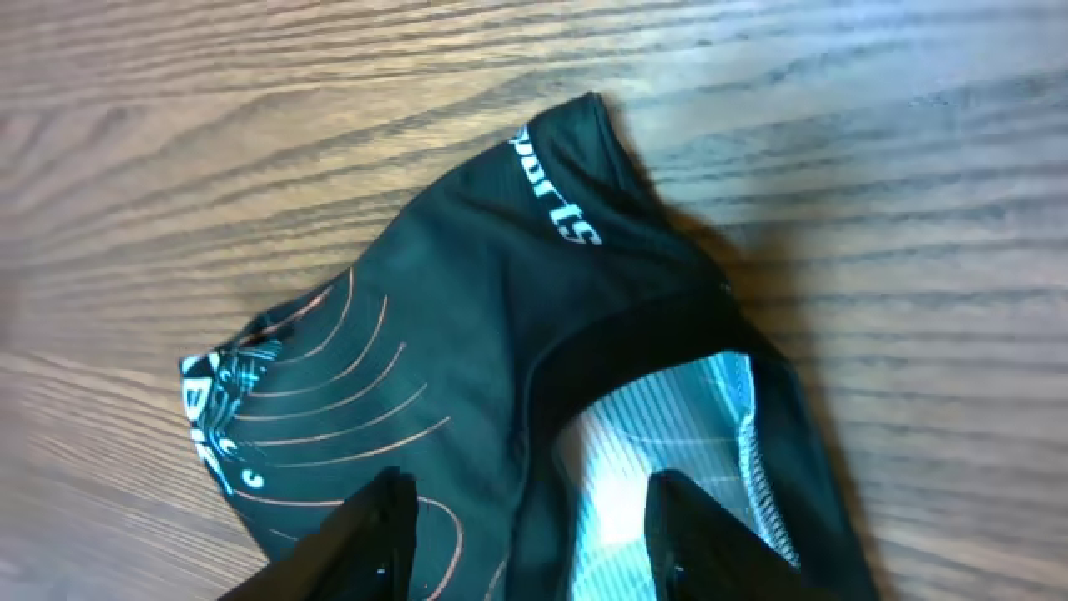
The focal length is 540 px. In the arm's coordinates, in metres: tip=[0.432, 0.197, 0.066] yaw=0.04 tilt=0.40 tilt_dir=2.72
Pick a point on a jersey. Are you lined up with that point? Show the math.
Jersey: pixel (468, 334)
Where the gripper would land: (614, 361)
Gap right in the image ≈ -0.048 m
Gap up in the image ≈ 0.002 m
Image right, in the arm's axes = (cos(yaw), sin(yaw)) = (cos(0.04), sin(0.04)) = (0.999, 0.040)
Image up, in the arm's axes = (-sin(yaw), cos(yaw)) = (-0.040, 0.999)
Move = gap right × image right + gap up × image up = -0.048 × (0.999, 0.040) + 0.002 × (-0.040, 0.999) = (-0.048, 0.000) m
Target = tip + move = (0.432, 0.197) + (-0.048, 0.000) = (0.384, 0.197) m
Length of the move = √((-0.048)² + 0.000²) = 0.048 m
Lined up (within 0.02 m)? 0.048 ≥ 0.02, so no
